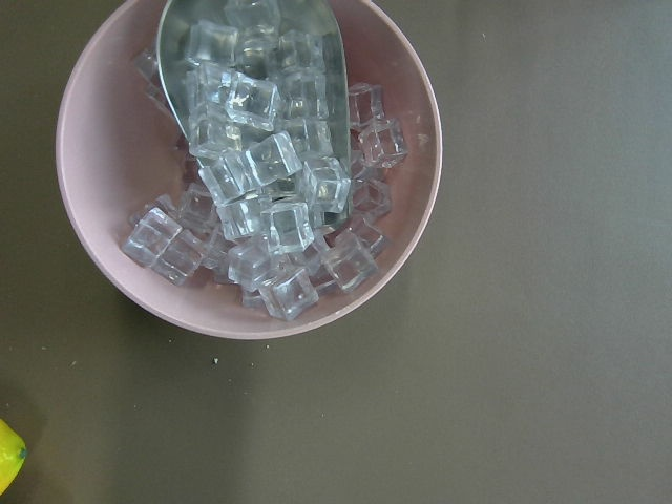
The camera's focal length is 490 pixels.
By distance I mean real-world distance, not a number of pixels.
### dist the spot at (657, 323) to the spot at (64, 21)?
19.2 inches

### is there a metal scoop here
yes

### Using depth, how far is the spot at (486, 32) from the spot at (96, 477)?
16.8 inches

